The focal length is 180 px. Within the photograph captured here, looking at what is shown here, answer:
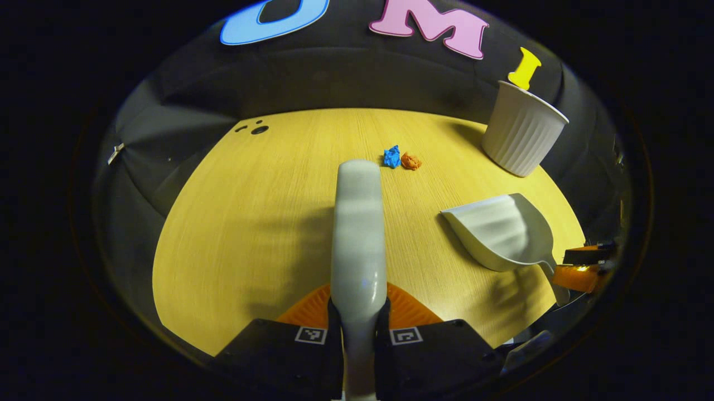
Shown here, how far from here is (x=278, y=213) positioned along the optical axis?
0.789 ft

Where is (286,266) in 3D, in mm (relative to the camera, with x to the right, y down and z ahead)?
(-84, 85, 191)

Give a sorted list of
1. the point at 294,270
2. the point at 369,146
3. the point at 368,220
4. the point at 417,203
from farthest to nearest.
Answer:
1. the point at 369,146
2. the point at 417,203
3. the point at 294,270
4. the point at 368,220

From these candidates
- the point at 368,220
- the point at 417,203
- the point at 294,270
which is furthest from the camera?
the point at 417,203

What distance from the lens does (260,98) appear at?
40.8 centimetres

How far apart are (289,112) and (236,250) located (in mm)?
510

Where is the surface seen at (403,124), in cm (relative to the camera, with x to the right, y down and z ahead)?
(13.2, -25.7, 44.8)

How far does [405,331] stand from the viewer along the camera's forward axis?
0.209 ft

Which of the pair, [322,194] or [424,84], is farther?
[424,84]

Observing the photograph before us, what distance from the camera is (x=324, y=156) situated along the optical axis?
32.9 centimetres

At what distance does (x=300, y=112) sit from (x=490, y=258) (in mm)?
624

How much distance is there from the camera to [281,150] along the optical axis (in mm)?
342

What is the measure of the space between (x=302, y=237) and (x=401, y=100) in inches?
21.93

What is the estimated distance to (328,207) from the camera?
0.25m

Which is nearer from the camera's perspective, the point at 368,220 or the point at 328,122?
the point at 368,220

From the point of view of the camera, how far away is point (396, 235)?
22.8cm

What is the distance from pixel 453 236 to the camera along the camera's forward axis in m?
0.23

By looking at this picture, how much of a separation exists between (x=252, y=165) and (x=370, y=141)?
261mm

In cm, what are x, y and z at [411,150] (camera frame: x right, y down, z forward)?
(12.1, -13.5, 36.4)

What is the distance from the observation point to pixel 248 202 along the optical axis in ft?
0.82

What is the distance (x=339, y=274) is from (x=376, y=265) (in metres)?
0.03

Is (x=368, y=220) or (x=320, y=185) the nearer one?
(x=368, y=220)

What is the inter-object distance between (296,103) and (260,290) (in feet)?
1.86
